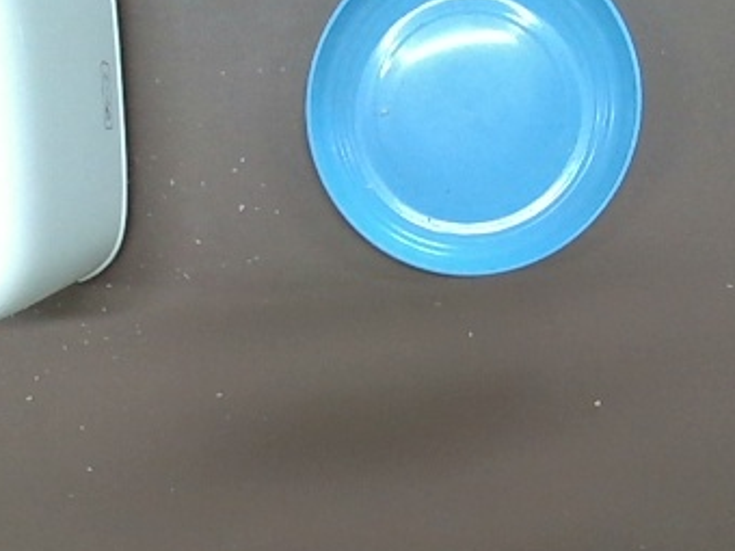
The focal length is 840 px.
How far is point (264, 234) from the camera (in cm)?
54.0
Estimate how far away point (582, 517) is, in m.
0.588
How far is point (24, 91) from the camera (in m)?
0.374
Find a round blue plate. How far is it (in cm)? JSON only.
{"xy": [476, 83], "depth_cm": 50.8}
